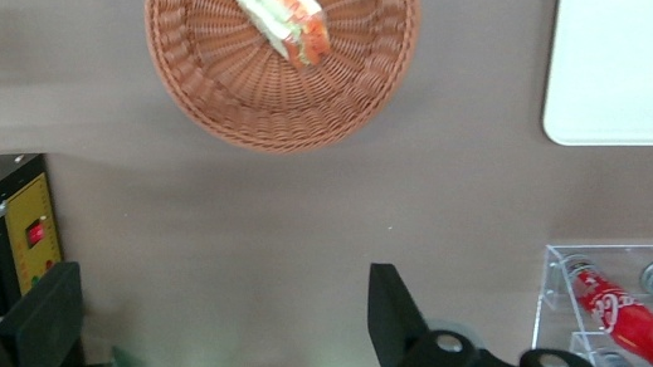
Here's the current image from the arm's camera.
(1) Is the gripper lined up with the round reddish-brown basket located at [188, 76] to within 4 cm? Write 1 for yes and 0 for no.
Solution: 0
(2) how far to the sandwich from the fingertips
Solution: 33.8 cm
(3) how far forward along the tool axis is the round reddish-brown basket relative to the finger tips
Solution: 41.2 cm
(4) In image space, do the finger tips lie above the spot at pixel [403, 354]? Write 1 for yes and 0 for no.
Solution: 1
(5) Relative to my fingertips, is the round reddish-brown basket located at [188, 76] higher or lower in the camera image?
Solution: higher
